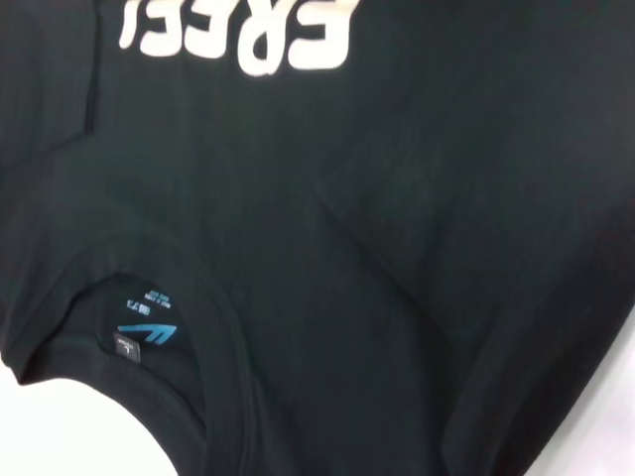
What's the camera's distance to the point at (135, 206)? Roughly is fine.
36 cm
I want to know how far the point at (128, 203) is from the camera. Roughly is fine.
36 cm
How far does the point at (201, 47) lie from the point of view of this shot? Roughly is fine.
32 cm
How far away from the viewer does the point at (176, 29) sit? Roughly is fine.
34 cm
